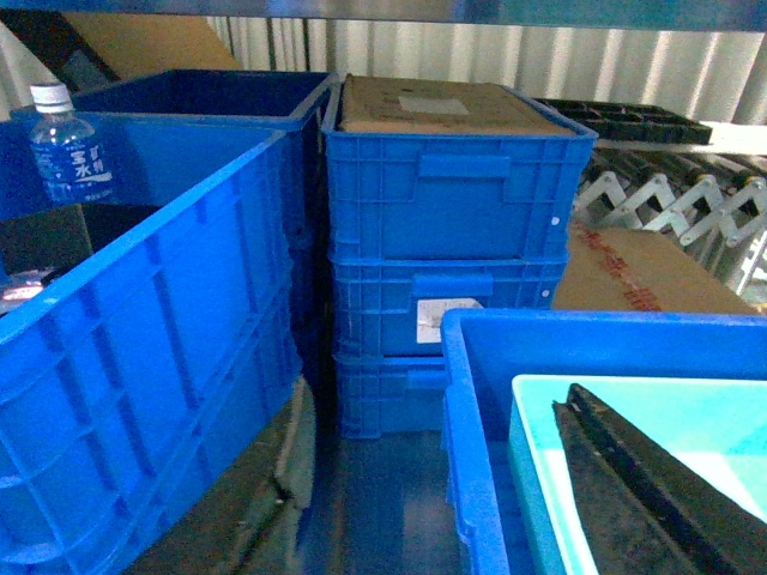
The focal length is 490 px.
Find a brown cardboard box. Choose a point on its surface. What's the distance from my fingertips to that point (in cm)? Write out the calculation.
Where the fingertips would meet: pixel (438, 409), depth ≈ 10.0 cm
Brown cardboard box: pixel (379, 104), depth ≈ 67.4 cm
Ahead = object depth − fingertip depth = 67.4 − 10.0 = 57.4 cm
Right of the fingertips ≈ -3.2 cm
Down from the fingertips ≈ -29.4 cm
Distance = √(ahead² + right² + down²) = √(57.4² + (-3.2)² + (-29.4)²) = 64.6 cm
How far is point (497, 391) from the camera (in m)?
0.512
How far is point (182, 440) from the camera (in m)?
0.353
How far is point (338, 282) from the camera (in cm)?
61.6
